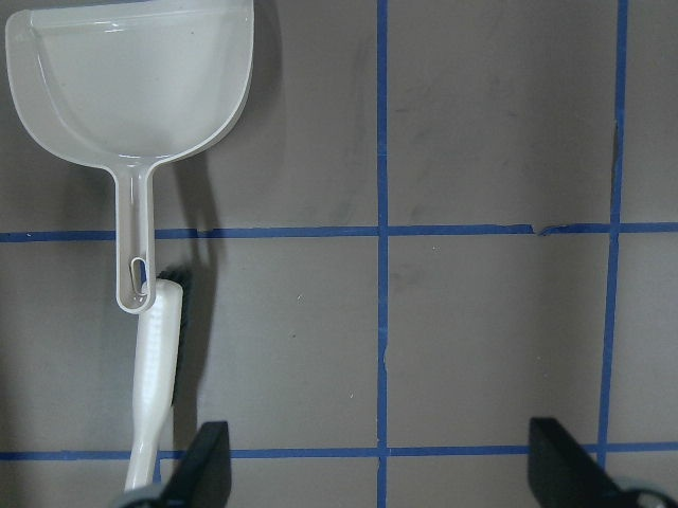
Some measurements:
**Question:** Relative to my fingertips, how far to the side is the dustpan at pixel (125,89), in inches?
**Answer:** left by 8.9 in

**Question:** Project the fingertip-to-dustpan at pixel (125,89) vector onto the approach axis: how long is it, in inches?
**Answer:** 13.3 in

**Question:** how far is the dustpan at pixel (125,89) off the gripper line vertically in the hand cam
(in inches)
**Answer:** up by 7.3 in

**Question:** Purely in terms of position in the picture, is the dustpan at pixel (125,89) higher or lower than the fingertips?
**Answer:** higher

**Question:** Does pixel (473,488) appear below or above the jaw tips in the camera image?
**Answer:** below

